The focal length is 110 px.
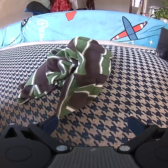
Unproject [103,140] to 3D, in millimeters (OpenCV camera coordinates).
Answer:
(33, 98, 165)

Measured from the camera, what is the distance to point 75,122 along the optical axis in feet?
0.649

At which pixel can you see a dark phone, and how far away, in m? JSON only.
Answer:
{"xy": [165, 43], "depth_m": 0.371}

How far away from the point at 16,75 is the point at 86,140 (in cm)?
34.9

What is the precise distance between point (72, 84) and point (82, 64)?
50 millimetres

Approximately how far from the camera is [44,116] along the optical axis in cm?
21.5

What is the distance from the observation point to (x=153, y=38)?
40.6 centimetres

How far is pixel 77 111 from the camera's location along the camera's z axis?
0.718 ft

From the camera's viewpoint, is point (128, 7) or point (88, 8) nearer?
point (88, 8)

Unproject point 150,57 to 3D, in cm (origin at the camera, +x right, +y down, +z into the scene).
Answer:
(26.9, -11.3, 37.1)

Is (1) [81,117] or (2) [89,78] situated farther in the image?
(2) [89,78]

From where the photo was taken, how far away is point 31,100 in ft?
0.835

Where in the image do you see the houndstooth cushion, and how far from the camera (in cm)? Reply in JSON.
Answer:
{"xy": [134, 92], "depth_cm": 24.1}

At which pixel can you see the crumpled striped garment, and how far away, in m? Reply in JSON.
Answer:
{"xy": [70, 72], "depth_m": 0.259}

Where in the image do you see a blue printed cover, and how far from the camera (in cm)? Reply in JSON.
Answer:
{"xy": [92, 25], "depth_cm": 46.7}

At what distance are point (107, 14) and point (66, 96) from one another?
17.34 inches

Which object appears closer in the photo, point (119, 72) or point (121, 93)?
point (121, 93)

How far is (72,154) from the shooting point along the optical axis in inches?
1.87

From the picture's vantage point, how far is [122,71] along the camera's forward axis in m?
0.307

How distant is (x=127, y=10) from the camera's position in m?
3.108

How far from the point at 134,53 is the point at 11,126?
44.8 cm
